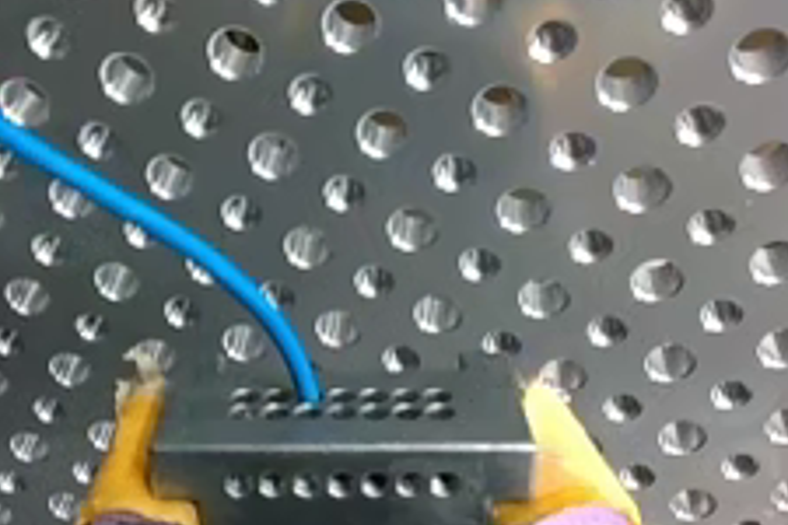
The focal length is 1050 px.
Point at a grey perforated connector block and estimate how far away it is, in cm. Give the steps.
Location: (394, 456)
Edge pixels: (154, 451), (529, 441)
Apparent span = √((529 − 154)² + (451 − 441)²) = 375 px
Actual span ≈ 4.0 cm
Depth = focal length × actual span / apparent span = 1050 × 4.0 / 375 = 11.2 cm
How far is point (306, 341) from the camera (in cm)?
21.1
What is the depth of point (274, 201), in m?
0.192
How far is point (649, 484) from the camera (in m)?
0.223
